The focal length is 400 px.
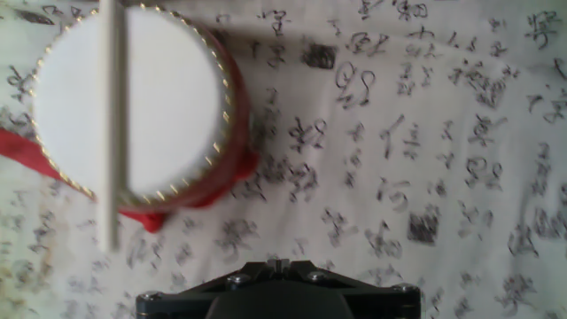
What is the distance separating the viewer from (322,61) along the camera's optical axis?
43.6 centimetres

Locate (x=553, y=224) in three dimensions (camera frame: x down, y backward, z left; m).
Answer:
(0.074, -0.433, -0.288)

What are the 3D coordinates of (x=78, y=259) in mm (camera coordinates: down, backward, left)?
(108, -420, 217)

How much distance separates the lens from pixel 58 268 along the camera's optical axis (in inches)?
16.47

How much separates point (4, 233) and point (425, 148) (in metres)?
0.456

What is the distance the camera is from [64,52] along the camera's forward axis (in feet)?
1.047

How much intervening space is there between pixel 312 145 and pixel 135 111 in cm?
19.0

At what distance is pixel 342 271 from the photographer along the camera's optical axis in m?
0.427

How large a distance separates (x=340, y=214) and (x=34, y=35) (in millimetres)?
381

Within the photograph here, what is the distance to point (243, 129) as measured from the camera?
35.3 cm

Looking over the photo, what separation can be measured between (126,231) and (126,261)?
3.1 cm

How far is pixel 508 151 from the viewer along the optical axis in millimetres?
438

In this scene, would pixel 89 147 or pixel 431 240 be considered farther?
pixel 431 240

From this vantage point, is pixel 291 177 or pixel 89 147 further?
pixel 291 177

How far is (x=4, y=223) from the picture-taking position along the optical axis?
420mm

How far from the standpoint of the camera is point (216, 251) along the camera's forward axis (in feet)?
1.384

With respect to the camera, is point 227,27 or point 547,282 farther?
point 547,282

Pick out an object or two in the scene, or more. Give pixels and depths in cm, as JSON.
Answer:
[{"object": "drum", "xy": [168, 97], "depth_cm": 31.6}, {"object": "stick", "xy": [109, 133], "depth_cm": 30.7}, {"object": "red cloth", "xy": [18, 151], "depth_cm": 41.5}]
